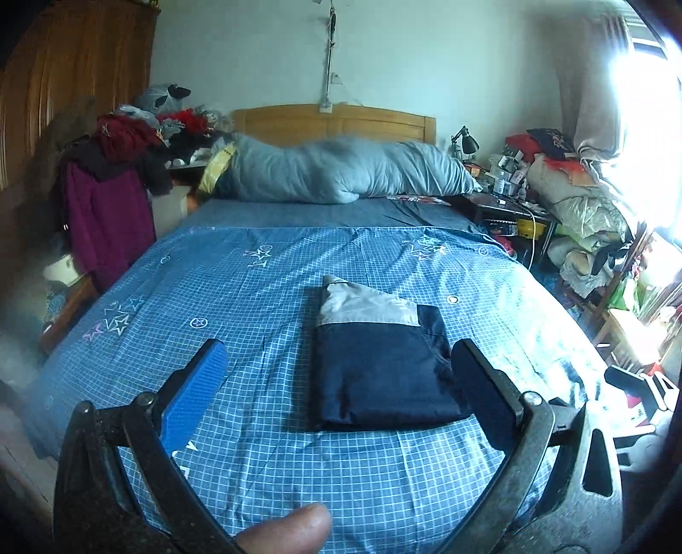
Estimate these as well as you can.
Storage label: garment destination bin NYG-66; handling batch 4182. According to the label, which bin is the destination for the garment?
The destination bin for the garment is NYG-66.

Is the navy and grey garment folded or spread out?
The navy and grey garment is folded.

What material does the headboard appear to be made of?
The headboard appears to be made of wood.

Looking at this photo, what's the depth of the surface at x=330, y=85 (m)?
1.225 m

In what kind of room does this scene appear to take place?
The scene appears to take place in a bedroom.

